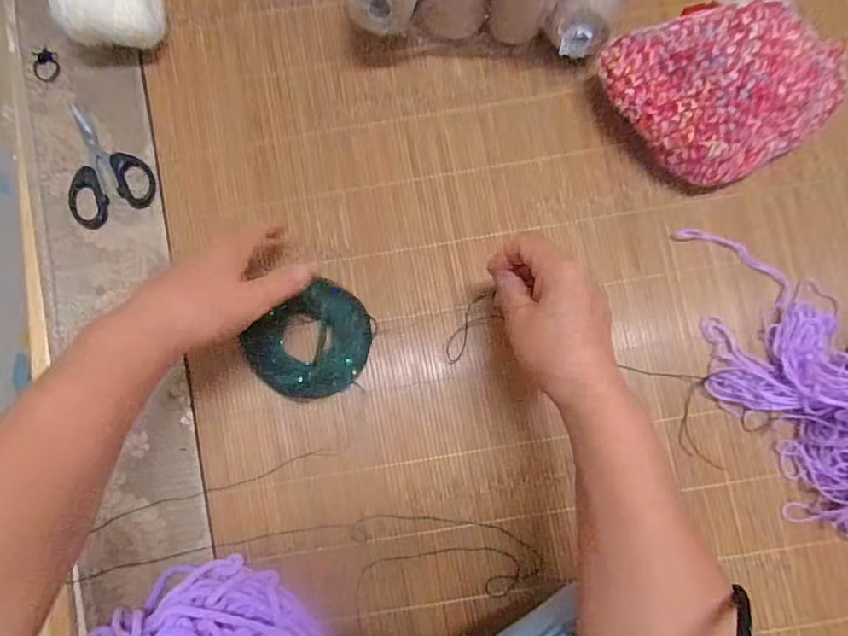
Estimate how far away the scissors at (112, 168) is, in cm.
46.5
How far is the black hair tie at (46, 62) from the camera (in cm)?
47.2
